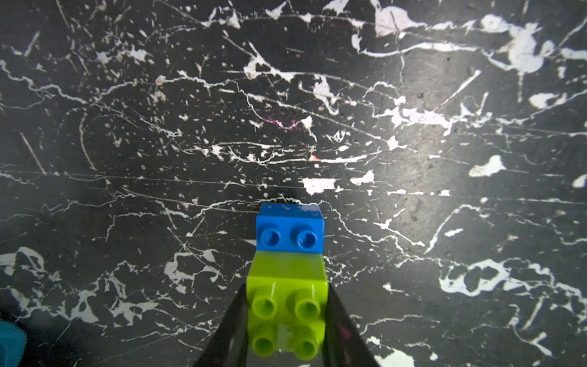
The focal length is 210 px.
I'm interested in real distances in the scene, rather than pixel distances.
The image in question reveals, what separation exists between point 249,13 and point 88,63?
0.100 metres

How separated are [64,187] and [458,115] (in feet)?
0.824

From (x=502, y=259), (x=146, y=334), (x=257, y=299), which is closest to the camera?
(x=257, y=299)

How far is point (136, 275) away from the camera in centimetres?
14.9

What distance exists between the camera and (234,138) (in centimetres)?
12.5

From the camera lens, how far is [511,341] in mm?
143

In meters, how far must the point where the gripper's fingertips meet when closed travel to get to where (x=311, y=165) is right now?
0.068

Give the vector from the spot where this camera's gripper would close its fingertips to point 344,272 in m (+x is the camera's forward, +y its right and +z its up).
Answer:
(0.044, 0.039, -0.008)

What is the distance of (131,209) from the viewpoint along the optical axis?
0.138 meters

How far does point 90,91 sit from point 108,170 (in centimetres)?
4.6

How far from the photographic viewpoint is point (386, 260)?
0.447ft

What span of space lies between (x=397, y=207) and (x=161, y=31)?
0.555 ft

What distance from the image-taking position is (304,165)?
126 millimetres

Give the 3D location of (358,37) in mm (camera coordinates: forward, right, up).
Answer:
(111, 39, 72)

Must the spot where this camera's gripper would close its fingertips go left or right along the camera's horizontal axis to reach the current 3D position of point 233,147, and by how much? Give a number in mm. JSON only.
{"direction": "left", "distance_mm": 33}

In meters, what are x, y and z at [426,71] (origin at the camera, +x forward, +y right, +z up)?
(0.113, 0.076, 0.056)

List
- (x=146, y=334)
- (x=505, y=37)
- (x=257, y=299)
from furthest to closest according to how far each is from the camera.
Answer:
(x=146, y=334) > (x=505, y=37) > (x=257, y=299)

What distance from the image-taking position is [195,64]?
0.387 feet

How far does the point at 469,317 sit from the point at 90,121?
278 millimetres

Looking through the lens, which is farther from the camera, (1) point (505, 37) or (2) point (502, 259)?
(2) point (502, 259)

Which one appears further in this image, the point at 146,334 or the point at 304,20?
the point at 146,334

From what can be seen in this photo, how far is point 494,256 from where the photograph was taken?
0.132 meters

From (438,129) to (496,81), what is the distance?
0.118ft

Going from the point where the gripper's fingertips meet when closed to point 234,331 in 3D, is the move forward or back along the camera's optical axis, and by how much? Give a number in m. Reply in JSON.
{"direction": "back", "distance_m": 0.029}

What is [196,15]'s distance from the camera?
0.113 meters

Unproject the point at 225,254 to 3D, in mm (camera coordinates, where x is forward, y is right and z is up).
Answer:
(141, -43, -48)
